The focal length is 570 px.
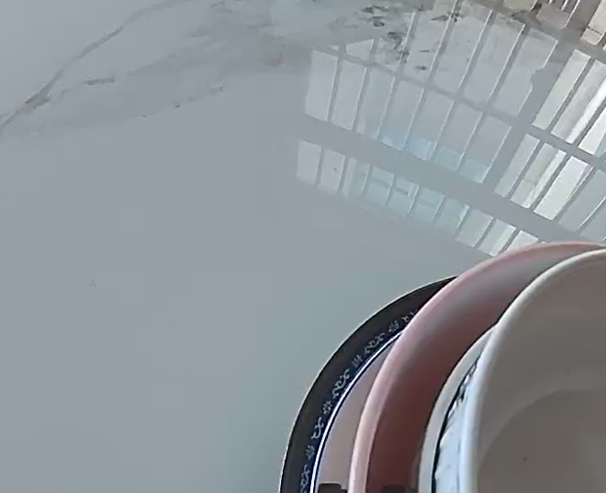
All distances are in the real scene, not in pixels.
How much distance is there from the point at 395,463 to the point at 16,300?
193 mm

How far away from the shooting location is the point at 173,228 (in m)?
0.258

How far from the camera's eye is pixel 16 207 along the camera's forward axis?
0.260m

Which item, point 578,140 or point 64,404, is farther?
point 578,140

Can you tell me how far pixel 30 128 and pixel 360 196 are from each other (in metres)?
0.188

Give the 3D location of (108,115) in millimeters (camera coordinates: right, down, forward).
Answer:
(-108, -75, 296)

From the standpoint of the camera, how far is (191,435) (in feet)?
0.678

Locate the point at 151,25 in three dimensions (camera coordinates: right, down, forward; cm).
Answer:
(-10.0, -14.8, 34.4)

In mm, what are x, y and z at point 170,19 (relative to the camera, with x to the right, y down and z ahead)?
(-89, -153, 348)

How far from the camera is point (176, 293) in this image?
0.239 meters

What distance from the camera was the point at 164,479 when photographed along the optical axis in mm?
196

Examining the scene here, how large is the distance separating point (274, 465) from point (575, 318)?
127 millimetres

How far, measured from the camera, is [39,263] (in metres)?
0.243

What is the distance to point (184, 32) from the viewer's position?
341mm

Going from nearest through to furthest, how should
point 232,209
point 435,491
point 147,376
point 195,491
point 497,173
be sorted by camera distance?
1. point 435,491
2. point 195,491
3. point 147,376
4. point 232,209
5. point 497,173

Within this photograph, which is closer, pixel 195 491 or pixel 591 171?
pixel 195 491

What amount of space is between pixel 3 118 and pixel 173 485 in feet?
0.760

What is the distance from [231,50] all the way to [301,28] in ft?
0.163

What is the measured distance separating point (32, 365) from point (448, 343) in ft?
0.580

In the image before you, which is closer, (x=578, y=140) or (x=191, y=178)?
(x=191, y=178)

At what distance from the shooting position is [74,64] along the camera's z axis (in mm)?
321

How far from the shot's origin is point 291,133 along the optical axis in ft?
0.971

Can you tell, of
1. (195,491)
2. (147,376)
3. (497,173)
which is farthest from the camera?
(497,173)
